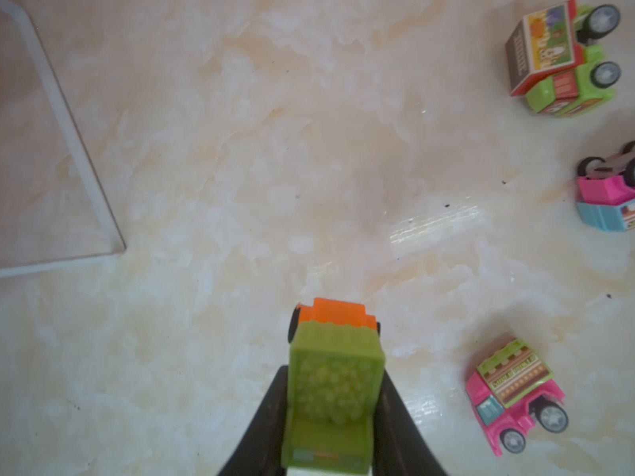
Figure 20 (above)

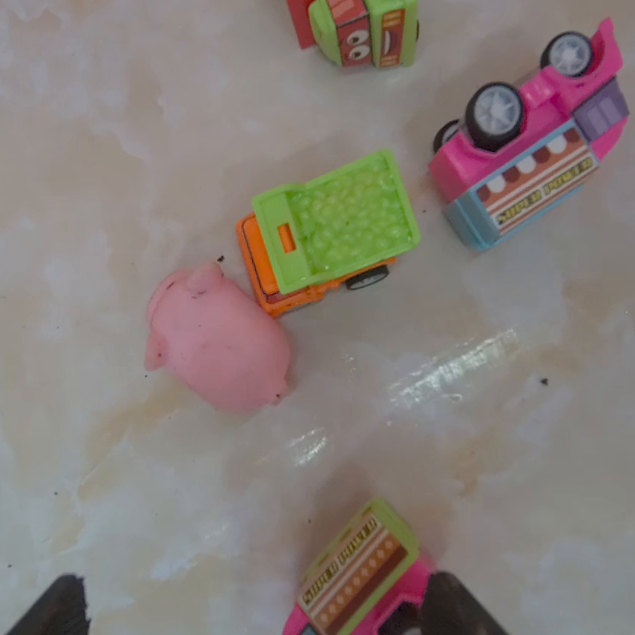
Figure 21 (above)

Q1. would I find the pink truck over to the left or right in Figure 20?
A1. right

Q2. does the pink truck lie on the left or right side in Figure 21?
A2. right

